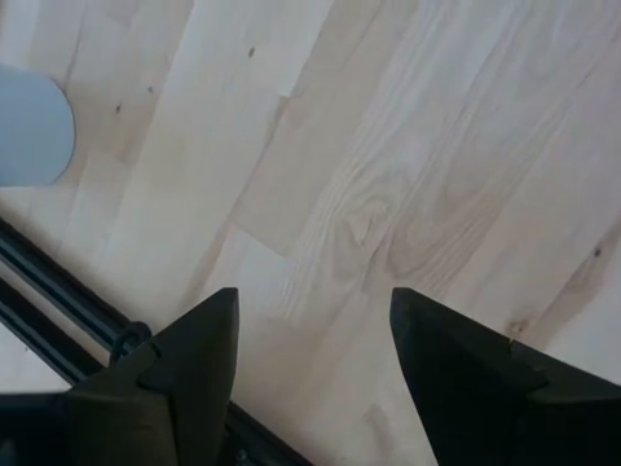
How far is pixel (214, 176) from me, looking through this camera? Reply in plain English. Somewhere near 0.291 meters.
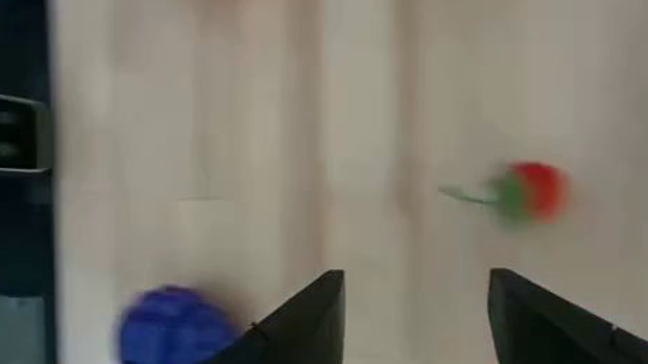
How far is pixel (431, 301) from me, looking through this camera? Reply in plain English. Somewhere near 0.206 meters.
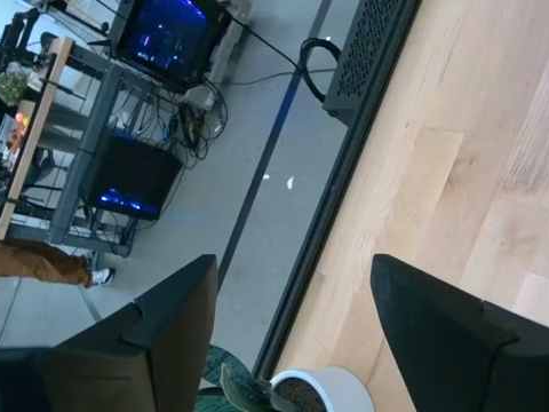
How far is pixel (355, 25) from me, looking through this camera? Reply in plain English. Somewhere near 0.917 meters.
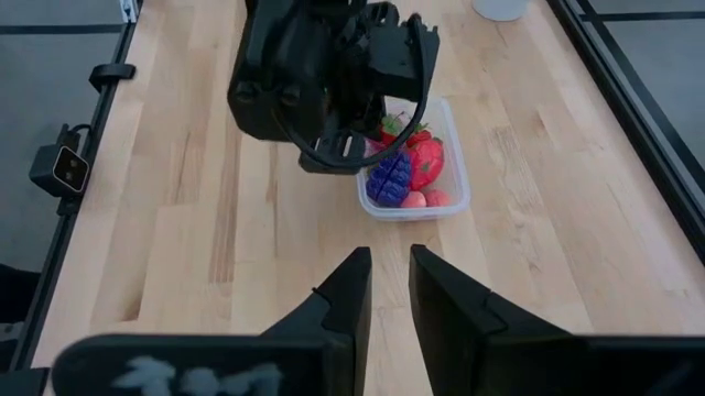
How far is pixel (97, 351) from me, looking through this camera? Reply in plain English. Somewhere near 0.034 meters.
